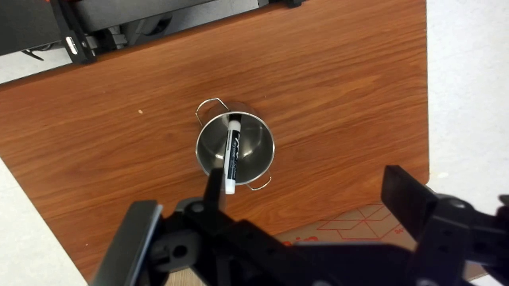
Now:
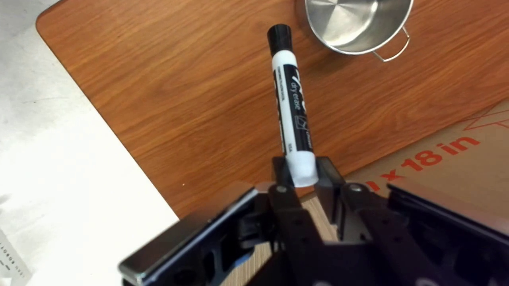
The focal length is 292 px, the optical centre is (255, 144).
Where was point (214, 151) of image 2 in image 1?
[118, 222]
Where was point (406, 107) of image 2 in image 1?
[278, 207]
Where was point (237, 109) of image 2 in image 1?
[143, 192]
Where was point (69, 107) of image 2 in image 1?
out of view
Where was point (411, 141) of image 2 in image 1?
[280, 231]
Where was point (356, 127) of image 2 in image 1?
[239, 217]
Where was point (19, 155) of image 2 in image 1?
out of view
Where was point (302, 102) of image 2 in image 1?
hidden
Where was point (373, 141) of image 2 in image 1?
hidden
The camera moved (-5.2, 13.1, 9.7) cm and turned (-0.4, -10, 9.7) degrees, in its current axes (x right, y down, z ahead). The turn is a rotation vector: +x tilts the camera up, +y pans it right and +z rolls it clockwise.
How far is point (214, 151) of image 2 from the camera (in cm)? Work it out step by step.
Same point in image 1: (118, 222)
Lens distortion: small
Corrected for the turn = (118, 222) rotated by (0.4, 10, -9.7) degrees = (190, 232)
Shift in y = 232 − 151 = 81 px
Pixels from centre = 232 − 144 = 88 px
Depth = (focal length × move down − pixels from centre × move ahead) / shift = (292 × 13.1 − 88 × 9.7) / 81 = (3825.2 − 853.6) / 81 = 2971.6 / 81 = 36.7 cm
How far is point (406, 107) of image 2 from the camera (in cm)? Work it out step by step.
Same point in image 1: (278, 207)
Lens distortion: small
Corrected for the turn = (278, 207) rotated by (0.4, 10, -9.7) degrees = (341, 198)
Shift in y = 198 − 107 = 91 px
Pixels from centre = 198 − 144 = 54 px
Depth = (focal length × move down − pixels from centre × move ahead) / shift = (292 × 13.1 − 54 × 9.7) / 91 = (3825.2 − 523.8) / 91 = 3301.4 / 91 = 36.3 cm
